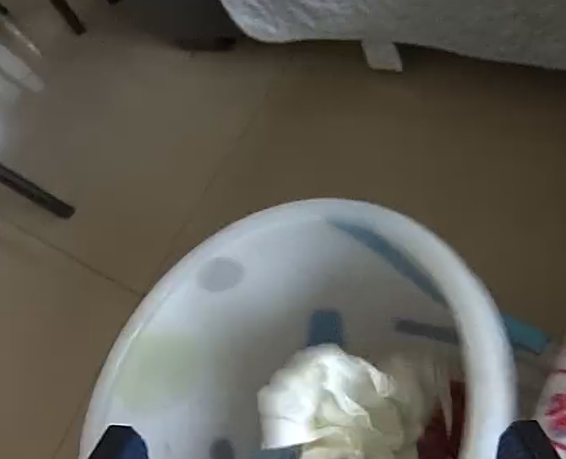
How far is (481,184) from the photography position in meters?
0.539

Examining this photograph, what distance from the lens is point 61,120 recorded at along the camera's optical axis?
1098 mm

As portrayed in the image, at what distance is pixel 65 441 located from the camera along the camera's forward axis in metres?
0.648

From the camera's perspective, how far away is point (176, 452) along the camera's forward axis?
268 mm

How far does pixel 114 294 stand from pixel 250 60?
40.0 cm

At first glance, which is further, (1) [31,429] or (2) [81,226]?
(2) [81,226]

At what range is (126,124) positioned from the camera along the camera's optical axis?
946mm

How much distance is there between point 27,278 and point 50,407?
256 mm

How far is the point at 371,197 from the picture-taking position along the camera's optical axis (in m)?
0.603

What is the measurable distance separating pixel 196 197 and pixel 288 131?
0.487 ft

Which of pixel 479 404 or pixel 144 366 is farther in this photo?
pixel 144 366

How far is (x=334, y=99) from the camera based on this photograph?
708mm

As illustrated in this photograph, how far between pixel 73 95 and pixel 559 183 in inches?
38.41

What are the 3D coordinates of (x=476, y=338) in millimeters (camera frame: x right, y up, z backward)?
(56, -32, -159)

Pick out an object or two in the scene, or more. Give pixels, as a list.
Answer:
- crumpled paper ball (349, 437)

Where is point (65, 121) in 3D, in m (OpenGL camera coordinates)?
(-0.437, 0.217, -1.083)

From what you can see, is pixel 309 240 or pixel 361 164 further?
pixel 361 164

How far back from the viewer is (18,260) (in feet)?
2.979
